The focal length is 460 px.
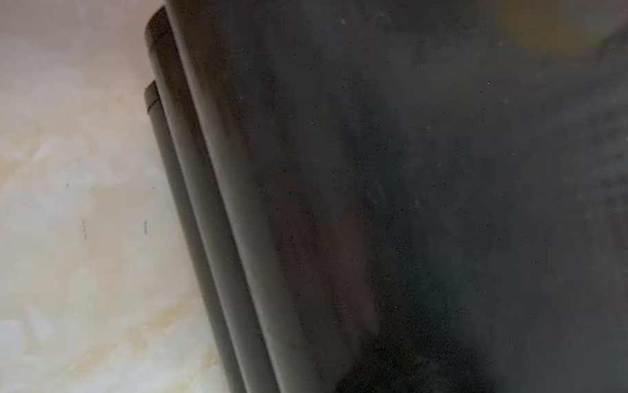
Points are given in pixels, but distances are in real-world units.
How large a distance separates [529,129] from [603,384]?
0.06 metres

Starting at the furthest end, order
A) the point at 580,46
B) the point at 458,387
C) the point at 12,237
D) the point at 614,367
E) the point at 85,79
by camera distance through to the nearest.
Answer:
the point at 85,79 → the point at 12,237 → the point at 580,46 → the point at 614,367 → the point at 458,387

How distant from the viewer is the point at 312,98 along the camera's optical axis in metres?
0.10

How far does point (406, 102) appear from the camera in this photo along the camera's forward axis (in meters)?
0.11

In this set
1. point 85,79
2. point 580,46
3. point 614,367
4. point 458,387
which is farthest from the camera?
point 85,79

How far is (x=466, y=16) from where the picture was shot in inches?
4.69

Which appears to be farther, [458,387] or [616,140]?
[616,140]

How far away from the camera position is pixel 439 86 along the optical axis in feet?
0.37

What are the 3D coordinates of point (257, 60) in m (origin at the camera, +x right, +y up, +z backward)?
(-0.012, 0.028, -0.106)

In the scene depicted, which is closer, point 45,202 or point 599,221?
point 599,221

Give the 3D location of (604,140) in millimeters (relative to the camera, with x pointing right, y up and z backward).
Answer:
(89, 16, -127)

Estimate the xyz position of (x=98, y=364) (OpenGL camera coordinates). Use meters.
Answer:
(-0.094, -0.071, -0.242)

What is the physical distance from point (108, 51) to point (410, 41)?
204mm

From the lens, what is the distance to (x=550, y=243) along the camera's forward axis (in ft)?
0.37

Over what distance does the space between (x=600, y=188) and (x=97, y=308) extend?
0.22m

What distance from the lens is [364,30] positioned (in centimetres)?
10.9

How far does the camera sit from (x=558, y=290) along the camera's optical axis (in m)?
0.11

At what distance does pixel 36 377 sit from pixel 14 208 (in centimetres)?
7.0

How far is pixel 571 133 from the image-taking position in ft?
0.40

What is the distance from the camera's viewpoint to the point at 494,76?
0.12 meters

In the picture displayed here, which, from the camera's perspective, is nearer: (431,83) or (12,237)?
(431,83)

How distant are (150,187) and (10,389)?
96 millimetres

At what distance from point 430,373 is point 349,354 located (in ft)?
0.05
